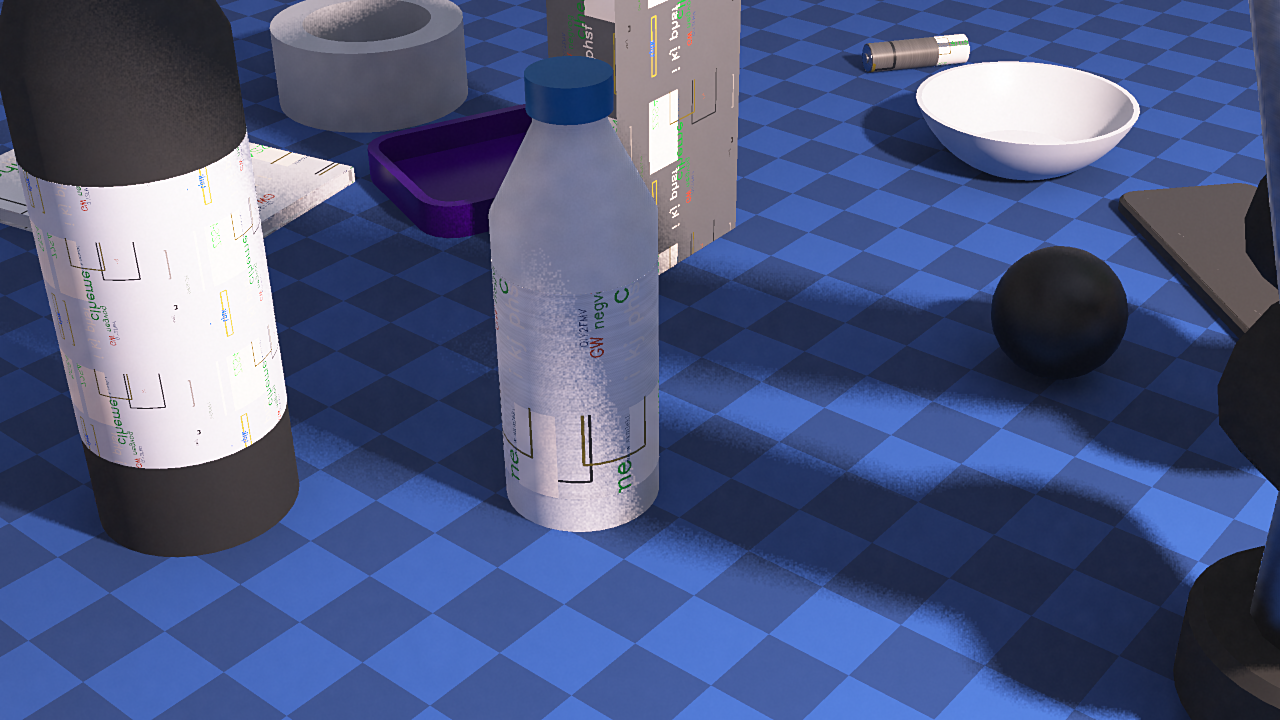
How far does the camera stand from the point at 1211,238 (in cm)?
78.0

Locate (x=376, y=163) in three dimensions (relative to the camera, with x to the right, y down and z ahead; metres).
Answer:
(-0.141, -0.105, 0.850)

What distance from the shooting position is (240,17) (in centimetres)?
109.7

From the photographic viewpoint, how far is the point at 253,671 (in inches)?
21.02

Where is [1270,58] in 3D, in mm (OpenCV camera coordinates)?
(153, -73, 385)

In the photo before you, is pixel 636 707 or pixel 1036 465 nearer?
pixel 636 707

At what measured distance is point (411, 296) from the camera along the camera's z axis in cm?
75.5

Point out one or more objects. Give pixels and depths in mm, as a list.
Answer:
- phone (1205, 245): 774 mm
- ball (1059, 312): 651 mm

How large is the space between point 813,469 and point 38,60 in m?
0.321

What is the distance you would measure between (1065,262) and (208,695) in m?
0.377

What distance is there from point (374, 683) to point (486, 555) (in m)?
0.075

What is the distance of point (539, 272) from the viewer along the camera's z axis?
54.3 centimetres

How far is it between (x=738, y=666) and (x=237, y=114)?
250 mm

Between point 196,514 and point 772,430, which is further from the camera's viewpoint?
point 772,430

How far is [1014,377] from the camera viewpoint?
0.688m

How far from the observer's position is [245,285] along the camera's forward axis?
55.4cm

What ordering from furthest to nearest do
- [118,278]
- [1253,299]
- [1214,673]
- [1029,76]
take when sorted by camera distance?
[1029,76], [1253,299], [118,278], [1214,673]

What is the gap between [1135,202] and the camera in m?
0.815
